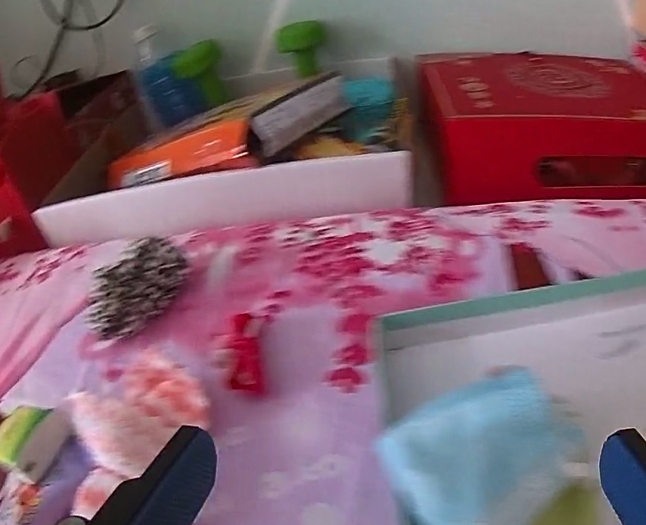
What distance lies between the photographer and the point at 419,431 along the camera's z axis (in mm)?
183

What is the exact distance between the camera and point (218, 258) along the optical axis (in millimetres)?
387

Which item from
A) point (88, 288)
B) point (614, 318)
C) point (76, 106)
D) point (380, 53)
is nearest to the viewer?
point (614, 318)

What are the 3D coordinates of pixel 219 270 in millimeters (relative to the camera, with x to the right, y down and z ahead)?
(-84, 6, 374)

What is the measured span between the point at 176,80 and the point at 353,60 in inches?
10.28

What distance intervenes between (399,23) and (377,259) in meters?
0.434

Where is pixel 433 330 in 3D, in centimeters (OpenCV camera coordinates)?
(6.7, 4.2, 27.7)

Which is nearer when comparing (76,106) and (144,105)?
(76,106)

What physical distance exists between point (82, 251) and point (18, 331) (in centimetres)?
11.2

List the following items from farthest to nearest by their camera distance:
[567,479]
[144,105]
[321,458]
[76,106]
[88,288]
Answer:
[144,105]
[76,106]
[88,288]
[321,458]
[567,479]

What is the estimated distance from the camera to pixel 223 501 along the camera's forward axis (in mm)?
226

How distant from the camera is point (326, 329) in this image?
30.9 cm

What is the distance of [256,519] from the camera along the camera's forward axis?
8.50 inches

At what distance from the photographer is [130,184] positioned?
1.641ft

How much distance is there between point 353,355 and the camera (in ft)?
0.949

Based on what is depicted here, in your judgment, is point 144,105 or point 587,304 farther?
point 144,105

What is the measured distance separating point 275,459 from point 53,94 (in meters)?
0.516

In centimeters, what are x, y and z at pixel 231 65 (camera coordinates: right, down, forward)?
(-15.0, -30.2, 66.5)

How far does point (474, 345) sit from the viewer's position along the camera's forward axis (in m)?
0.274

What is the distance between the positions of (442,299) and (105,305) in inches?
9.37

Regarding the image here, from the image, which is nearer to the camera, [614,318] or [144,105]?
[614,318]

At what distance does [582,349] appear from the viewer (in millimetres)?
253

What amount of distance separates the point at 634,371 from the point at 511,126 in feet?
0.925
